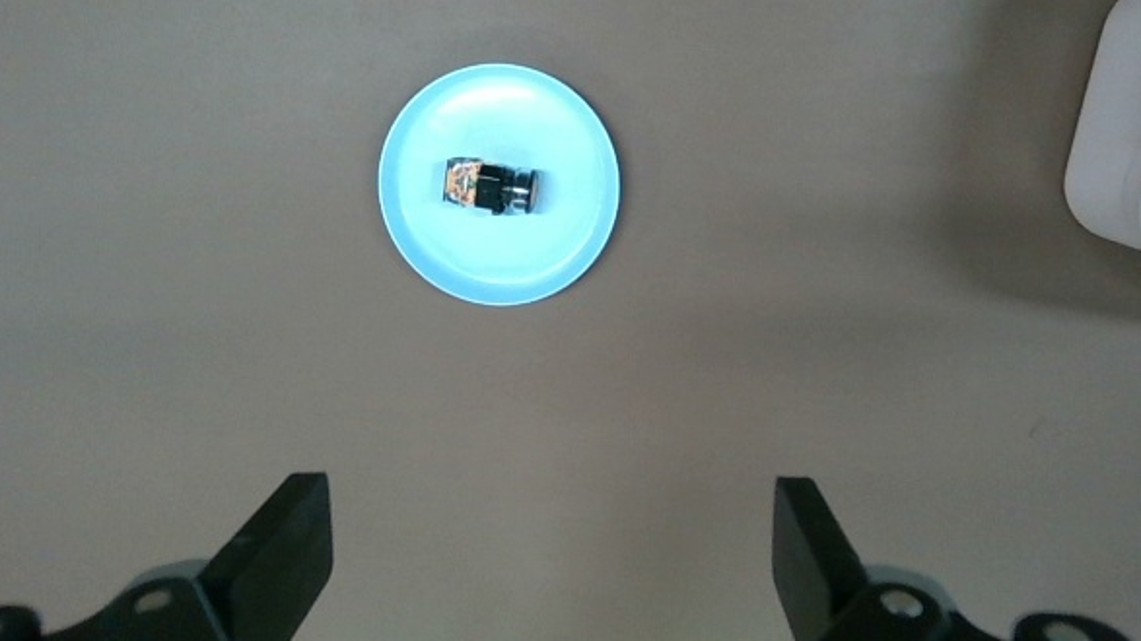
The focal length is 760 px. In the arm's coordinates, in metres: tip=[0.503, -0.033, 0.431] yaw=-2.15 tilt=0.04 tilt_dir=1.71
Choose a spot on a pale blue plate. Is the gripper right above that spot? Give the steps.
Pale blue plate: at (500, 113)
Where the gripper would land: (605, 247)
Gap right in the image ≈ -0.079 m
Gap up in the image ≈ 0.106 m
Image right, in the arm's axes = (cos(yaw), sin(yaw)) = (cos(-2.15), sin(-2.15)) = (-0.547, -0.837)
Image up, in the arm's axes = (-sin(yaw), cos(yaw)) = (0.837, -0.547)
Move = gap right * image right + gap up * image up = -0.079 * (-0.547, -0.837) + 0.106 * (0.837, -0.547) = (0.132, 0.008) m
Goal = tip + move = (0.503, -0.033) + (0.132, 0.008) = (0.635, -0.025) m
Distance to move = sqrt(0.132^2 + 0.008^2) = 0.132 m
Lined up (within 0.02 m)? 0.132 >= 0.02, so no
